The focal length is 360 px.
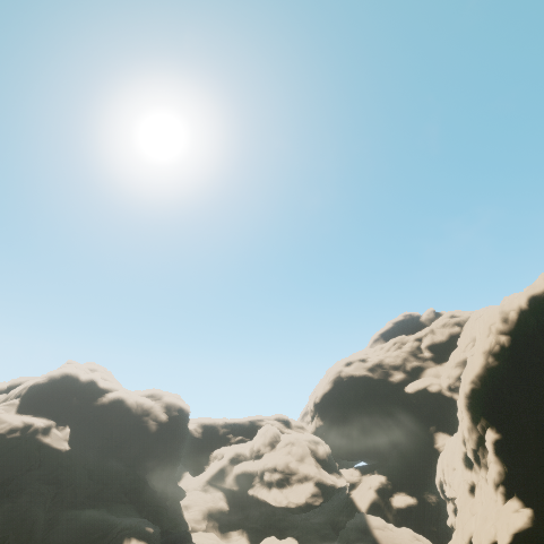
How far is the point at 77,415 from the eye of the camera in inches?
2631

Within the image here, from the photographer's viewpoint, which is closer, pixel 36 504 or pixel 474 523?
pixel 474 523

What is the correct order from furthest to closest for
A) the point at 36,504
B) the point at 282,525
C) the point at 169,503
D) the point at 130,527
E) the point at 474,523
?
the point at 282,525
the point at 169,503
the point at 130,527
the point at 36,504
the point at 474,523

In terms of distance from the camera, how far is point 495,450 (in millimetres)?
29547

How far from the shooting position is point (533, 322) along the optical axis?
30.5 m

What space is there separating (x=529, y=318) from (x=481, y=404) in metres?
8.64

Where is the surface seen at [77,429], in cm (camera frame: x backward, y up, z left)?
(-6384, -2799, 3404)

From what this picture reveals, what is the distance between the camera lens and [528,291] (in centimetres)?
3132

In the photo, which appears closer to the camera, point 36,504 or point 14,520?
point 14,520

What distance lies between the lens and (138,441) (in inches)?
2736

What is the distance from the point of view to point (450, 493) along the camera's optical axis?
148 ft

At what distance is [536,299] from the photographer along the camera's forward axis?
99.8 feet

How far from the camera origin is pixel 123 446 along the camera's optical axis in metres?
68.9

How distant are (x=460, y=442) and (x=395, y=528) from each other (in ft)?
172

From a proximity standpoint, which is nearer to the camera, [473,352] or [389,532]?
[473,352]

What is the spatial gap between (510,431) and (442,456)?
1076 inches

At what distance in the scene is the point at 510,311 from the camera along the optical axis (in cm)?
3146

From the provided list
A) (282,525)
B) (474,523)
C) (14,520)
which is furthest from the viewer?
(282,525)

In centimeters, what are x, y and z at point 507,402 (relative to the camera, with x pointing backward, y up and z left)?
(-2973, -1122, -2010)

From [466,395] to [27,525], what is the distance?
5596 cm

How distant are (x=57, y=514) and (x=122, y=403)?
76.0ft

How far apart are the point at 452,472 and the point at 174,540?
45588 millimetres

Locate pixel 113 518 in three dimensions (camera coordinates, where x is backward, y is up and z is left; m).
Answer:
(-53.89, -37.35, 23.68)
